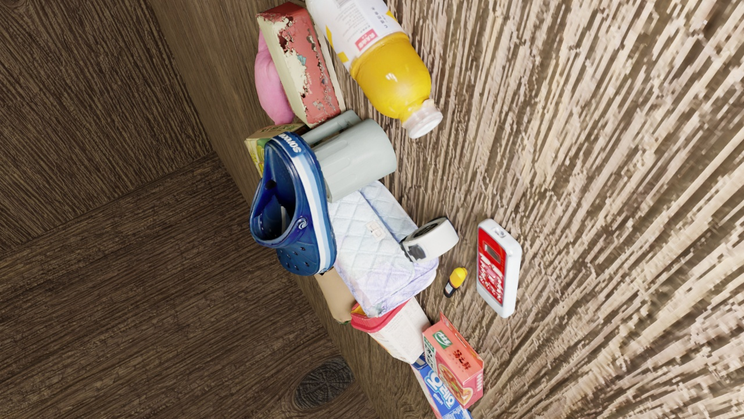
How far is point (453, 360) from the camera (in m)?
0.864
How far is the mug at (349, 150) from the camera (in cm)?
74.5
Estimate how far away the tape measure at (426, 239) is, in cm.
66.0
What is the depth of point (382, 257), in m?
0.749
